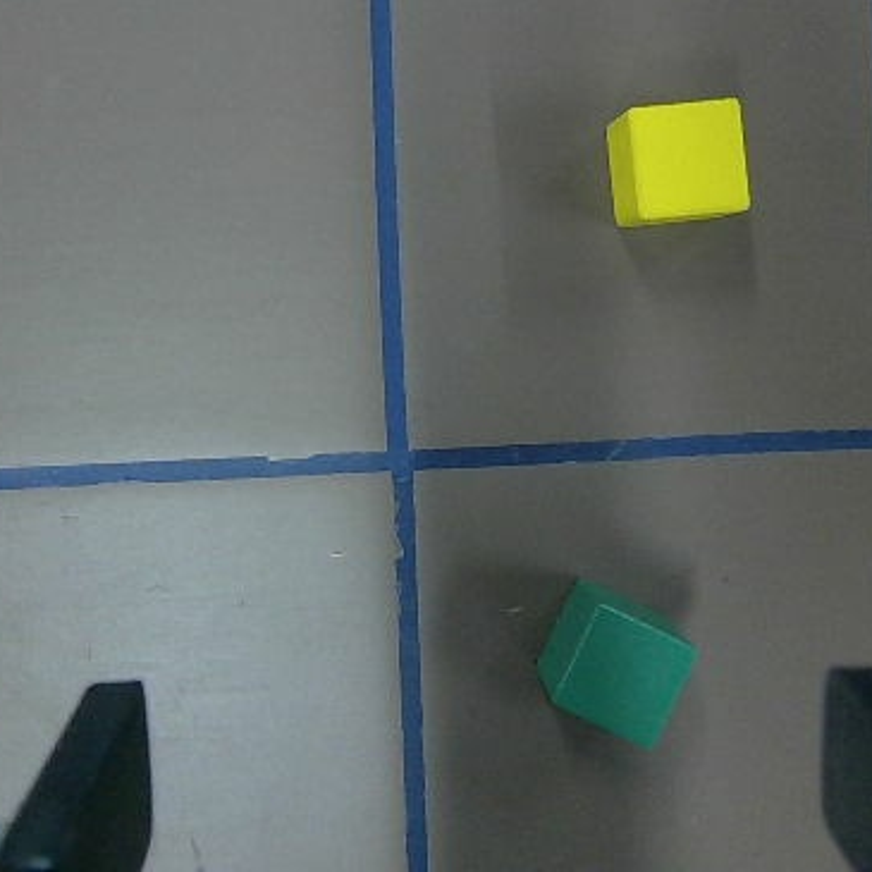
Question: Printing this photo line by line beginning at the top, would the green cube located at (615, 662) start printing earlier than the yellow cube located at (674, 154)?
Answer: no

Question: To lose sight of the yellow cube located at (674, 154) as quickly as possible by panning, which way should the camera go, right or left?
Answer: left

